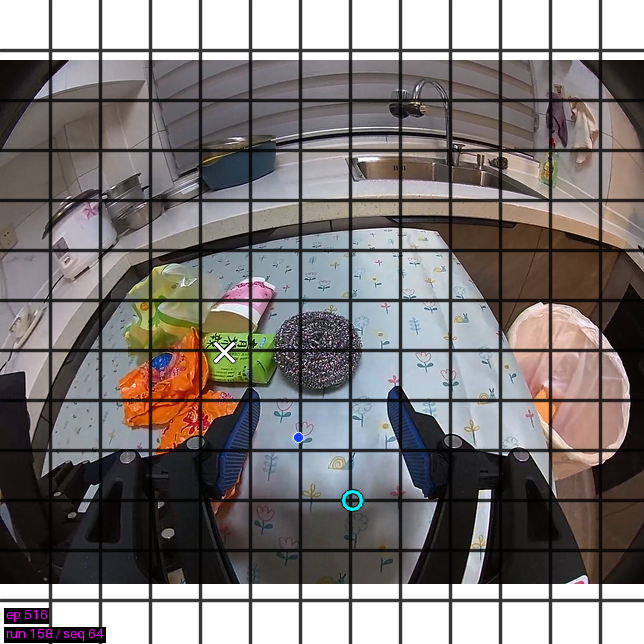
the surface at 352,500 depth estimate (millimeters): 148
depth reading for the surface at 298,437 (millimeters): 189
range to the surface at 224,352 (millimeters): 241
